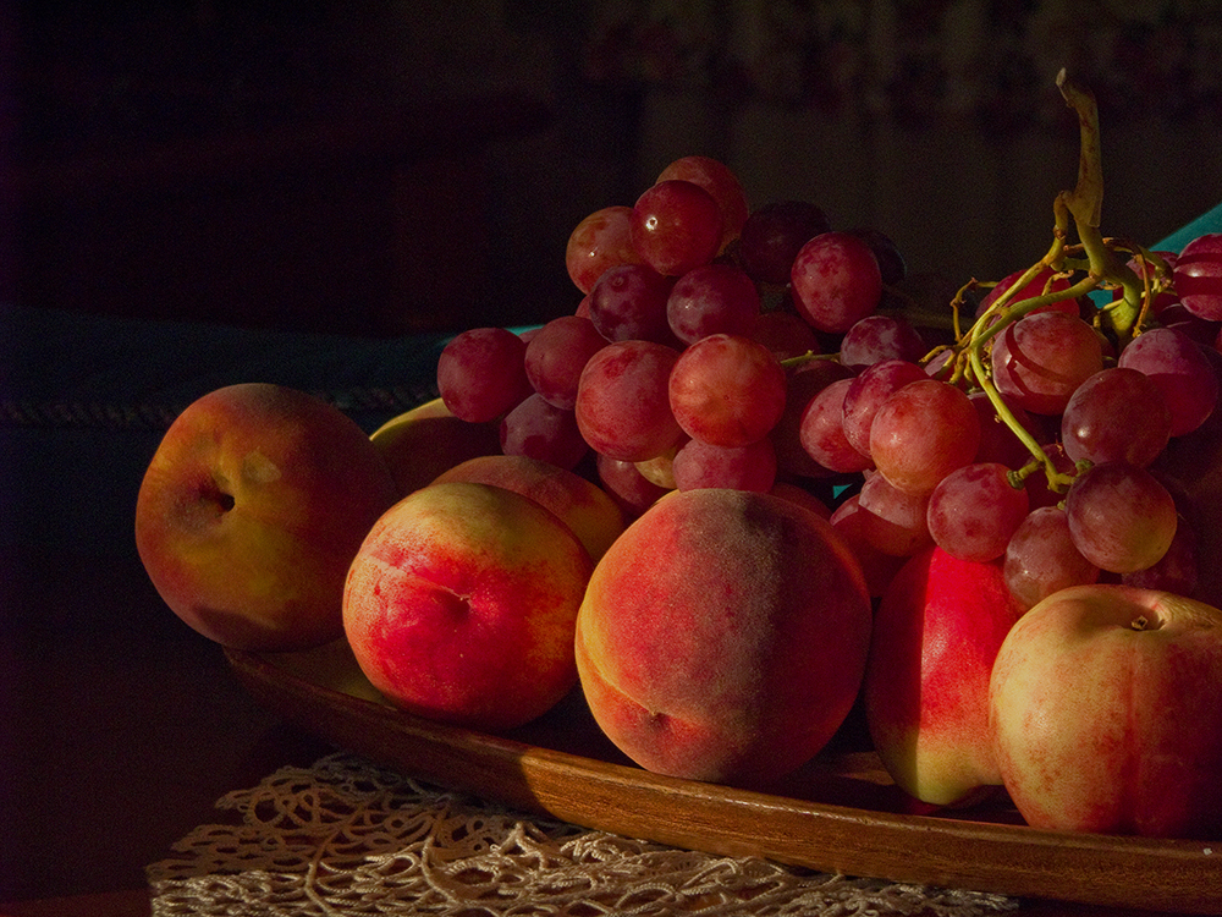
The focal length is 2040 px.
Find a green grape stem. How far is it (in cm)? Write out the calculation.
Pixel: (1058, 263)
Opposite edges: (1011, 483), (1091, 94)
Span in the image = √((1091 - 1011)² + (483 - 94)²) = 397 px
True span ≈ 10.0 cm
Distance from the camera = focal length × true span / span in the image = 2040 × 10.0 / 397 = 51.4 cm
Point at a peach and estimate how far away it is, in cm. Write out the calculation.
Pixel: (722, 637)
Opposite edges: (637, 762), (810, 512)
Span in the image = √((810 - 637)² + (762 - 512)²) = 304 px
True span ≈ 7.5 cm
Distance from the camera = focal length × true span / span in the image = 2040 × 7.5 / 304 = 50.3 cm
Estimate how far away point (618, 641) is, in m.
0.508
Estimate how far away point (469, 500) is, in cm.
55.6
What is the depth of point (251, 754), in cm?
55.8
